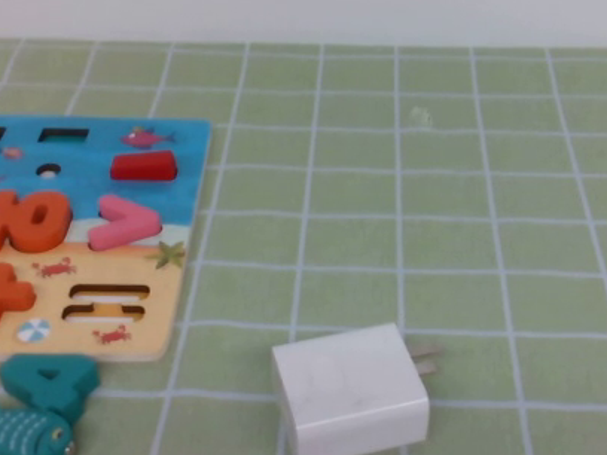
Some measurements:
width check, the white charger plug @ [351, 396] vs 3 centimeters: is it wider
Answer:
yep
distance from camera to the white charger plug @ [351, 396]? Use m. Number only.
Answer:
0.34
